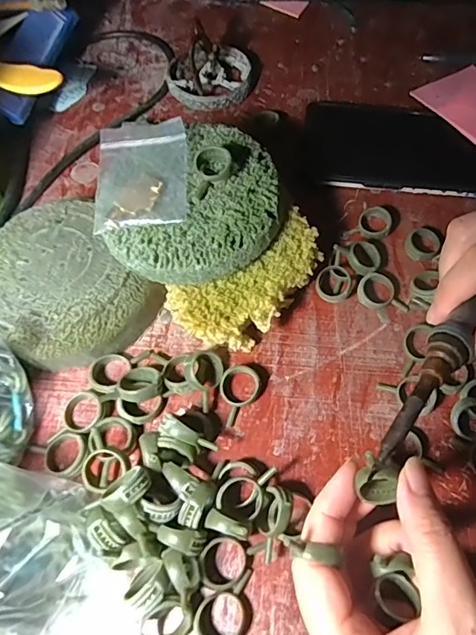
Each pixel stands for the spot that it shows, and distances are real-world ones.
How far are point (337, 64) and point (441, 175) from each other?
154mm

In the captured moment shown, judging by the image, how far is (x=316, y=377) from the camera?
286mm

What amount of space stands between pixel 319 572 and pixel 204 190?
199 millimetres

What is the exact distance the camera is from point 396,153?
332 millimetres

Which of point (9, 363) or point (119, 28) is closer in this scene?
point (9, 363)

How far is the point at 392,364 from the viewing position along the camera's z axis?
0.281 m

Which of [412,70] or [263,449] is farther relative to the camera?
[412,70]

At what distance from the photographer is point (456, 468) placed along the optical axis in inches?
9.86

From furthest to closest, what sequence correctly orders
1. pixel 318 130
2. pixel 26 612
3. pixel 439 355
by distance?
1. pixel 318 130
2. pixel 26 612
3. pixel 439 355

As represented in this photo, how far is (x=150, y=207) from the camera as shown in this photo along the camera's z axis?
10.71 inches

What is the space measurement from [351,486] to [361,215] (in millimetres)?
190

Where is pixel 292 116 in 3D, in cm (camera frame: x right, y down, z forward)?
(4.8, -16.4, 37.4)

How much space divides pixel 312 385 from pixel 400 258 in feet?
0.353

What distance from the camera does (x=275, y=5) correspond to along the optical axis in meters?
0.430

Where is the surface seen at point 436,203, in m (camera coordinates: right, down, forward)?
(0.149, -0.086, 0.323)

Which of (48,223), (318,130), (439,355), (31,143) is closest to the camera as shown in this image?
(439,355)

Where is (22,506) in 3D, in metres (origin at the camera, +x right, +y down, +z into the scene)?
(-0.099, 0.091, 0.266)

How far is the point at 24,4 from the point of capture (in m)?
0.388

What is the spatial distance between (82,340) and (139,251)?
0.062 m

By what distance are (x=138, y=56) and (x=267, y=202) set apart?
24.2 centimetres

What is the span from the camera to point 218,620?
247mm

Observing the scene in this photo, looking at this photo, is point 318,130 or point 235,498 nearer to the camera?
point 235,498

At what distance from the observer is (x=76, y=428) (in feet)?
0.976
